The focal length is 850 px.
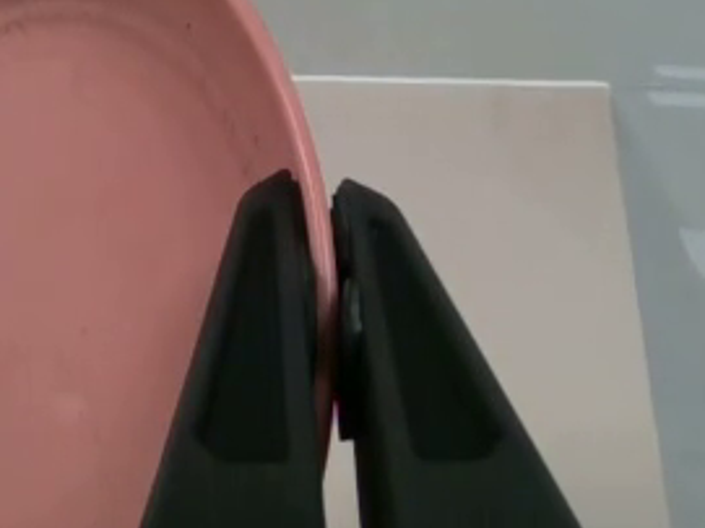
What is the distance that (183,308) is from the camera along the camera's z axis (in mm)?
144

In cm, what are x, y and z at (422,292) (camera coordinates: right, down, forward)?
(0.8, 0.3, 10.0)

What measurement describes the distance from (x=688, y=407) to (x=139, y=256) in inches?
29.62

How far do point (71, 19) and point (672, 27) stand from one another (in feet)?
1.72

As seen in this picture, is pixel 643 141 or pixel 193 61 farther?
pixel 643 141

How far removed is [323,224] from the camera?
111mm

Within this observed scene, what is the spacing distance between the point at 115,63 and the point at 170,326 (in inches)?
2.00

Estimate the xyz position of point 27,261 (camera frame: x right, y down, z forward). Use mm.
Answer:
(-65, 0, 162)

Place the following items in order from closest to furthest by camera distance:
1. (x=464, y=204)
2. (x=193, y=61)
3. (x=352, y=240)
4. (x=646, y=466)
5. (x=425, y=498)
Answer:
(x=425, y=498) < (x=352, y=240) < (x=193, y=61) < (x=646, y=466) < (x=464, y=204)

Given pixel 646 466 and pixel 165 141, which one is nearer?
pixel 165 141

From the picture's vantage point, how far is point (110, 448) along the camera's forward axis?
0.15 m

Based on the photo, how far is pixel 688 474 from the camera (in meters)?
0.86

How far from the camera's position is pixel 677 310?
0.74 meters

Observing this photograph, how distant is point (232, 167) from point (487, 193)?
1.241 feet

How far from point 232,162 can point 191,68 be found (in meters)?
0.02

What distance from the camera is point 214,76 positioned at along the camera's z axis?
5.52 inches

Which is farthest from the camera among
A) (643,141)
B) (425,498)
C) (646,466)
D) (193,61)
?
(643,141)

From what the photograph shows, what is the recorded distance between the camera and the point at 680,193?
0.67m

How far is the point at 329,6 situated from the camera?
0.61 metres

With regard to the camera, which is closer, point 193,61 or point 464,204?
point 193,61

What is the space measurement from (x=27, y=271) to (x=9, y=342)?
0.56 inches

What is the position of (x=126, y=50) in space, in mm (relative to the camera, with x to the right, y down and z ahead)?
(-42, -40, 152)

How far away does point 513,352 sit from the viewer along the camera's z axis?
15.92 inches
